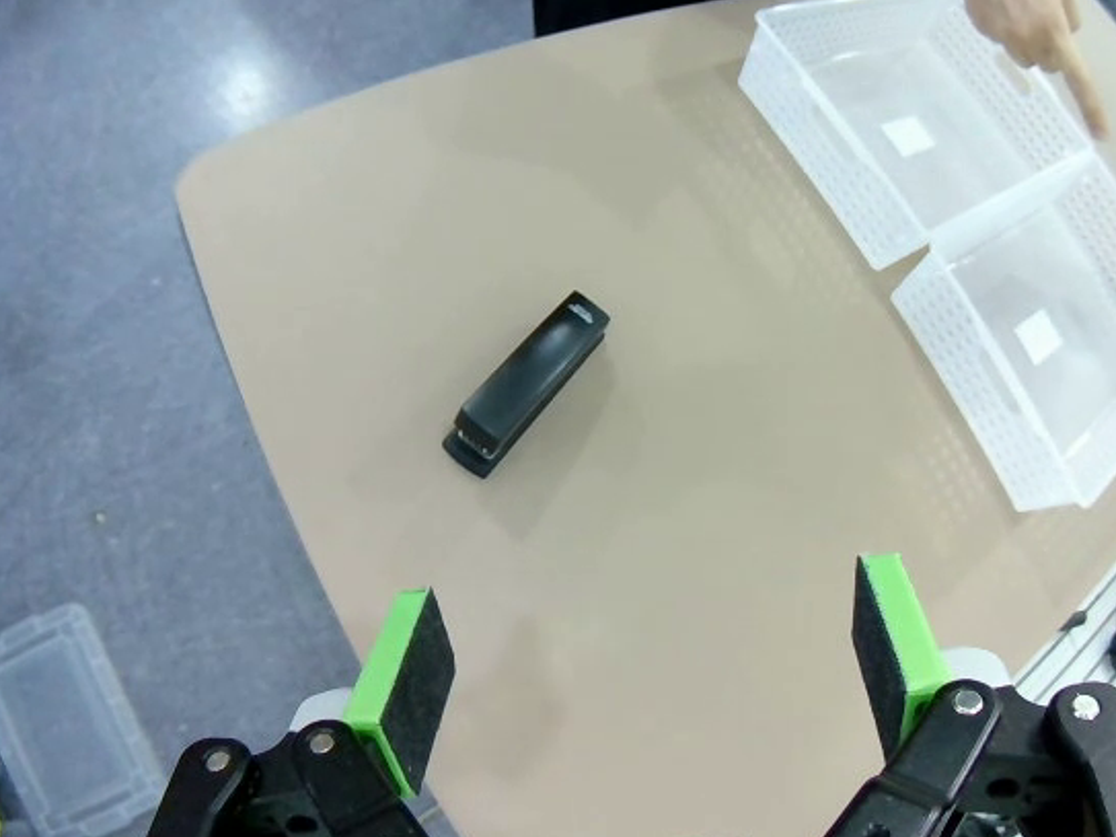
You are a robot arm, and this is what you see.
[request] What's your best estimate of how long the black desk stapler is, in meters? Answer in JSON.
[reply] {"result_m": 0.119}
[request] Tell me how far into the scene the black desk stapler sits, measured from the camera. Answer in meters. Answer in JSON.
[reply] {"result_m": 0.395}
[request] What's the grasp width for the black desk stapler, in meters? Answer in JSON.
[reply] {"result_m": 0.031}
